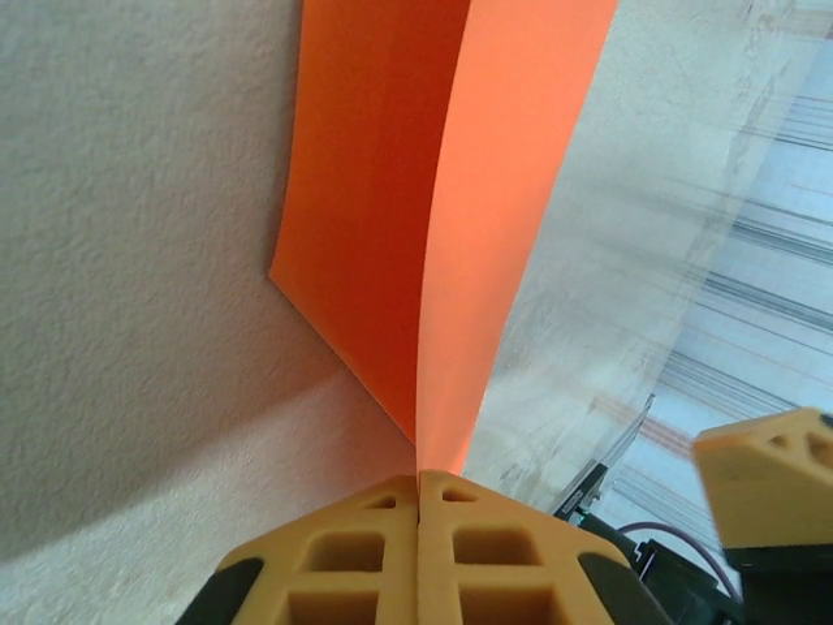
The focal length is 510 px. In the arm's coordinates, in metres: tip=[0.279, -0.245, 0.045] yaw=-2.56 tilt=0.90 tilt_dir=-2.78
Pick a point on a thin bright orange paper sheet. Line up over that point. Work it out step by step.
Thin bright orange paper sheet: at (437, 107)
Spot straight below the gripper: (305, 415)
Offset right in the picture ≈ 0.011 m
Offset up in the picture ≈ 0.066 m
Picture right, in the arm's axes = (cos(yaw), sin(yaw)) = (cos(-2.56), sin(-2.56)) = (-0.836, -0.549)
Picture up, in the arm's axes = (-sin(yaw), cos(yaw)) = (0.549, -0.836)
Move = offset right × picture right + offset up × picture up = 0.011 × (-0.836, -0.549) + 0.066 × (0.549, -0.836) = (0.027, -0.061) m
Target = tip + move = (0.279, -0.245) + (0.027, -0.061) = (0.306, -0.306) m
Length of the move = √(0.027² + (-0.061)²) = 0.067 m
Already lined up (within 0.02 m)? 0.067 ≥ 0.02, so no
